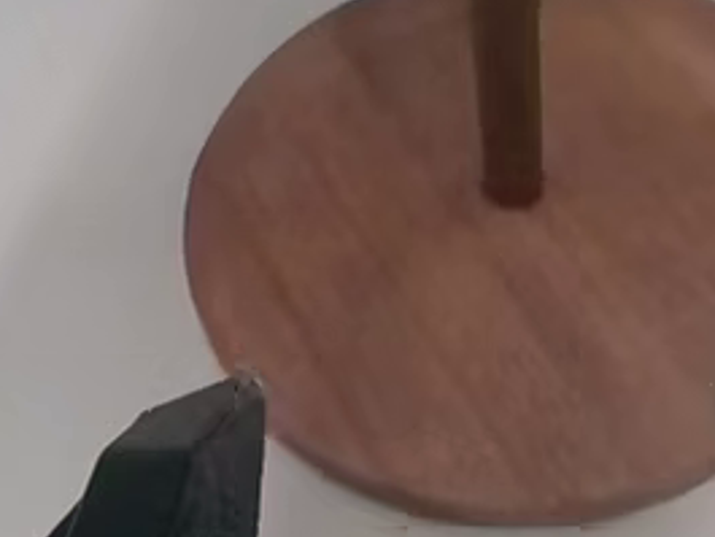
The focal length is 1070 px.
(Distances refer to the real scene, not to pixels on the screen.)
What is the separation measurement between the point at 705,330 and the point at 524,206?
4.4cm

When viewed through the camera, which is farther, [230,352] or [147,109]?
[147,109]

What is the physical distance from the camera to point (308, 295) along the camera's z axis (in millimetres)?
211

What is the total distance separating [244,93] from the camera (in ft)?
0.800

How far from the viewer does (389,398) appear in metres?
0.195

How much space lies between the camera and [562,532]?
0.612ft

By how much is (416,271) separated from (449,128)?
0.037 meters

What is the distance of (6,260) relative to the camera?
24.2 cm

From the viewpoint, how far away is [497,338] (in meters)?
0.199

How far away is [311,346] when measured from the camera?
204mm

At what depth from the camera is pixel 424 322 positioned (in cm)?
20.4

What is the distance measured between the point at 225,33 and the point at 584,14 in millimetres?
89

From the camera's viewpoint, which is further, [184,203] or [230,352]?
[184,203]

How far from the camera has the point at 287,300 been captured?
0.211m

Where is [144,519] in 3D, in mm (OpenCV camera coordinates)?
(-15, 17, 73)

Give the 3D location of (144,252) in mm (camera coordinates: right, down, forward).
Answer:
(-47, -3, 238)

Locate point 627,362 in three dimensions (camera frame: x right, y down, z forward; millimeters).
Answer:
(49, 17, 192)

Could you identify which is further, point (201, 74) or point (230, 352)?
point (201, 74)

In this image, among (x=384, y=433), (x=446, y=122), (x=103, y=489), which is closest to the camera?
(x=103, y=489)

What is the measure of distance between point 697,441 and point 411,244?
0.223 feet

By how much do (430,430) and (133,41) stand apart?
0.460 ft

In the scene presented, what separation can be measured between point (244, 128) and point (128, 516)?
0.565ft

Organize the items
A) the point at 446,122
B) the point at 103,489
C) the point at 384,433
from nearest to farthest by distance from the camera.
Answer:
the point at 103,489, the point at 384,433, the point at 446,122
